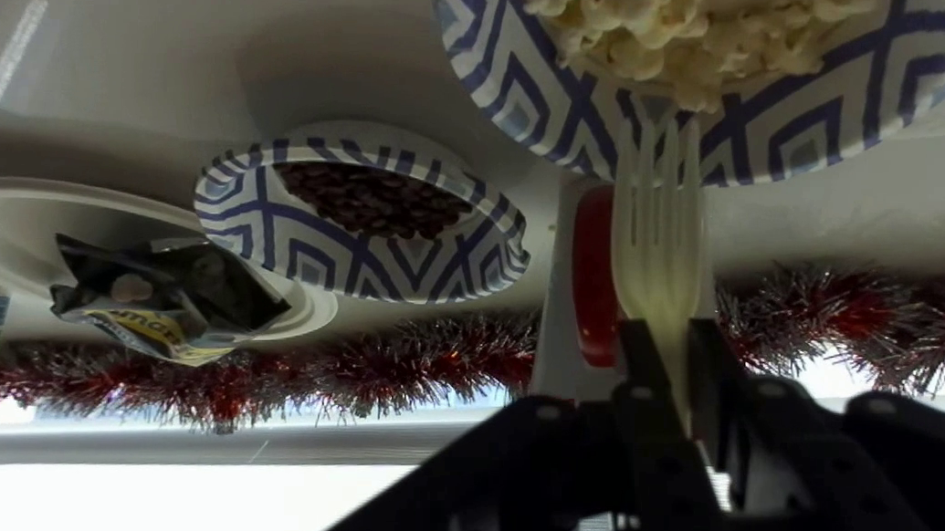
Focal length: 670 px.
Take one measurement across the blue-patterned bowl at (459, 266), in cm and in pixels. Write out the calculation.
Actual span ≈ 13.2 cm
Edges: (200, 177), (520, 241)
Span in the image = √((520 − 200)² + (241 − 177)²) = 326 px
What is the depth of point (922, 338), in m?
0.375
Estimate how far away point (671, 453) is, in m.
0.099
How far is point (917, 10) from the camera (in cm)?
18.3
